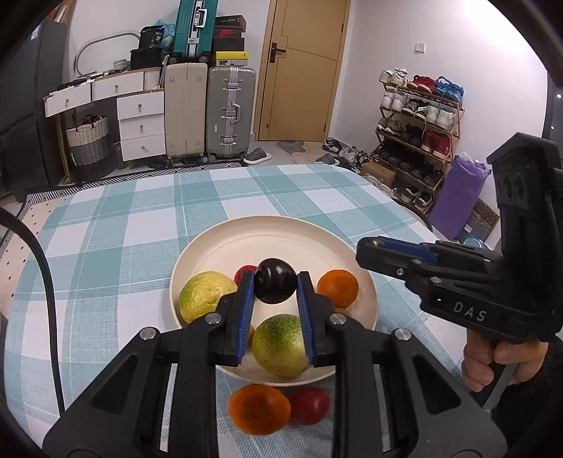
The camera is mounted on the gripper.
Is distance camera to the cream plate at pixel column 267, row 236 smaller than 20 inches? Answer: Yes
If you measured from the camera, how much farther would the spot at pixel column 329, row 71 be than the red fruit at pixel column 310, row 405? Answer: 78.3 inches
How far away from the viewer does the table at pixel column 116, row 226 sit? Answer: 11.9 inches
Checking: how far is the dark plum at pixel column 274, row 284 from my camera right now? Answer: 4.8 inches
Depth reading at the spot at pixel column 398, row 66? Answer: 61.9 inches
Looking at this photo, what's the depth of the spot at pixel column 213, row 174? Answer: 19.3 inches
